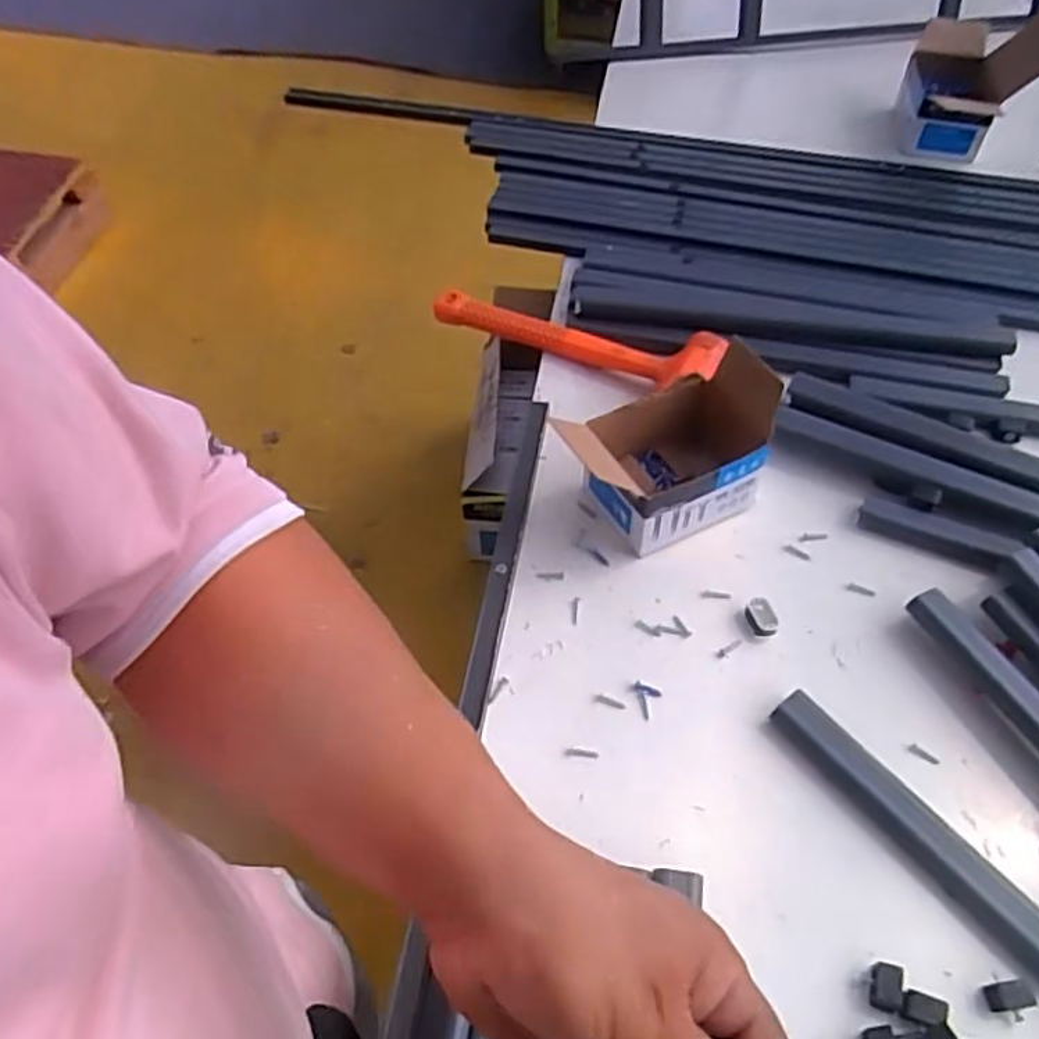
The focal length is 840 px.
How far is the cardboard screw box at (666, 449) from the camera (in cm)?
61.9
